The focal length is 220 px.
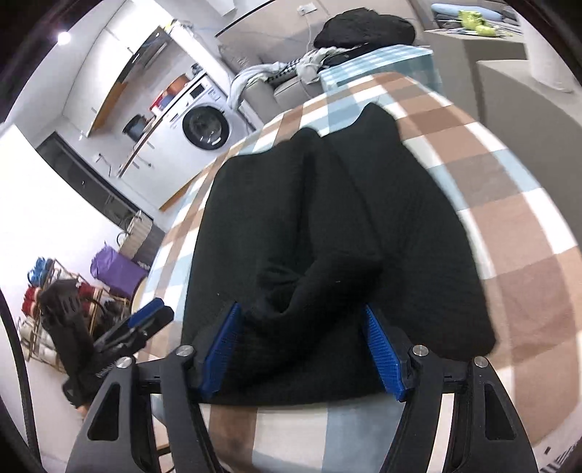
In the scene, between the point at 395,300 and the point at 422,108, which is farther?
the point at 422,108

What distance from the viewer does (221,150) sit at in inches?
83.82

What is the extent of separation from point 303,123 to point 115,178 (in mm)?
3288

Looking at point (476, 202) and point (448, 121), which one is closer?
point (476, 202)

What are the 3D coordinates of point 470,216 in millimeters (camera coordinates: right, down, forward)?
(157, -30, 156)

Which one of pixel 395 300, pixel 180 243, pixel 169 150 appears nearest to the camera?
pixel 395 300

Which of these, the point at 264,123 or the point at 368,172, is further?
the point at 264,123

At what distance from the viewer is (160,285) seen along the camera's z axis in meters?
0.42

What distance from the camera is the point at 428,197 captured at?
6.91 inches

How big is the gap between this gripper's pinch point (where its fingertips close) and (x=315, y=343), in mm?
44

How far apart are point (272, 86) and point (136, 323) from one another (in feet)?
6.66

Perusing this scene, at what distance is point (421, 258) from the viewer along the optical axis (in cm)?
15.1

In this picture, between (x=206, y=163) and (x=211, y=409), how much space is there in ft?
8.45

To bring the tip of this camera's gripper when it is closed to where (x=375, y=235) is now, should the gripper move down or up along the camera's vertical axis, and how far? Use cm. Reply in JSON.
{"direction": "up", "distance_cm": 4.8}

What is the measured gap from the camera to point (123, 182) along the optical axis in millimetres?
2379

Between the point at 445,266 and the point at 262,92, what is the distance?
1918 mm

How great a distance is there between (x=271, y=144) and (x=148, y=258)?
1.59 meters

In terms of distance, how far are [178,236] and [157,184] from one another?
274.7cm

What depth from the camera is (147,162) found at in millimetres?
2203

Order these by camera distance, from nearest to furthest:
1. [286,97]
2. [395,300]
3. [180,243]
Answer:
[395,300], [180,243], [286,97]

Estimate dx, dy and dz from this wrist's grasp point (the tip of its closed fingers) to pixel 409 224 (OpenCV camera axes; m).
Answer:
(0.093, -0.058, 0.041)

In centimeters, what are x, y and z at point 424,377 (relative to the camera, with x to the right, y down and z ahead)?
(4.1, 4.2, 5.5)

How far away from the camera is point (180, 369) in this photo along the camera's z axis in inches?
2.36

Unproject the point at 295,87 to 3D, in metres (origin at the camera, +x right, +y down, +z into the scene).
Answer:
(-0.023, -1.296, 1.428)

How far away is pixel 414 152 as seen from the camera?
0.761 feet

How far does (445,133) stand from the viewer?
21.7 cm

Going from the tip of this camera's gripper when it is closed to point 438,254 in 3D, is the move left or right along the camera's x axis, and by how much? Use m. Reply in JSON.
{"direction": "right", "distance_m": 0.107}
